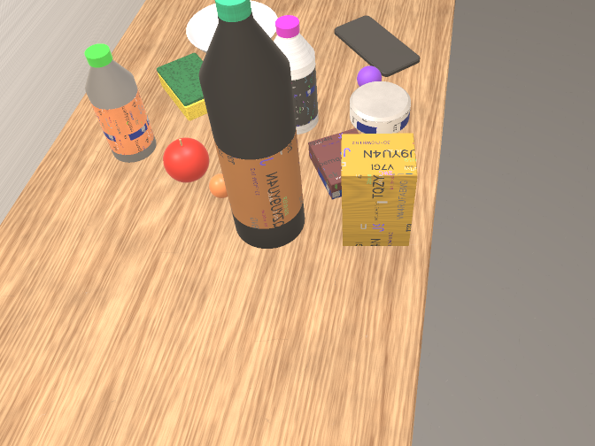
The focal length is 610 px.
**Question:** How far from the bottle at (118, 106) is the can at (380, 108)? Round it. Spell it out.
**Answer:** fourteen inches

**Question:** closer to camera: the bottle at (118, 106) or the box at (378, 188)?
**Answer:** the box

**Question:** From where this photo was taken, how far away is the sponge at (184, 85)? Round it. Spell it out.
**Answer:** thirty-five inches

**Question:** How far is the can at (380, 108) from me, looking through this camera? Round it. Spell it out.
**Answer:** thirty-three inches

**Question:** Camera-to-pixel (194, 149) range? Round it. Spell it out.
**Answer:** thirty-one inches

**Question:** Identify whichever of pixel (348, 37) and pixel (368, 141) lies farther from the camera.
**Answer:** pixel (348, 37)

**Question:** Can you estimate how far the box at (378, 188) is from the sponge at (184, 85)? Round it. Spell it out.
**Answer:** fifteen inches

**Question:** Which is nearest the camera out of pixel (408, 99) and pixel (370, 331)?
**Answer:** pixel (370, 331)

